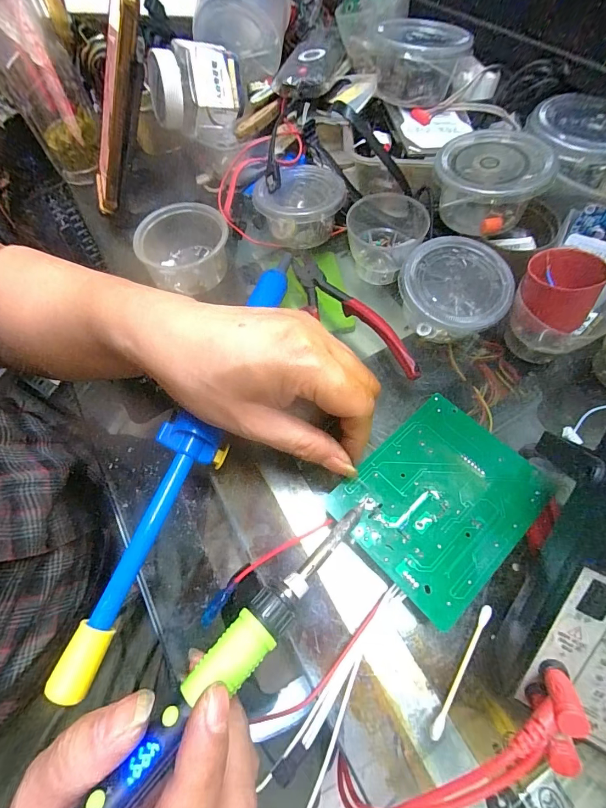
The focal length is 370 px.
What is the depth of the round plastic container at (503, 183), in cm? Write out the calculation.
Opposite edges: (433, 169), (557, 169)
Real size ≈ 9.3 cm
Size in pixels = 557 - 433 = 124 px
Depth = focal length * real size / size in pixels = 370 * 9.3 / 124 = 27.8 cm
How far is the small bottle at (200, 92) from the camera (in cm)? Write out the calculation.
Opposite edges: (204, 42), (204, 144)
Real size ≈ 9.0 cm
Size in pixels = 144 - 42 = 102 px
Depth = focal length * real size / size in pixels = 370 * 9.0 / 102 = 32.6 cm
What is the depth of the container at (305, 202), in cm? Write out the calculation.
Opposite edges: (251, 202), (346, 202)
Real size ≈ 8.6 cm
Size in pixels = 346 - 251 = 95 px
Depth = focal length * real size / size in pixels = 370 * 8.6 / 95 = 33.5 cm
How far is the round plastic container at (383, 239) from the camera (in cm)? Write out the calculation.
Opposite edges: (387, 192), (387, 285)
Real size ≈ 8.0 cm
Size in pixels = 285 - 192 = 93 px
Depth = focal length * real size / size in pixels = 370 * 8.0 / 93 = 31.8 cm
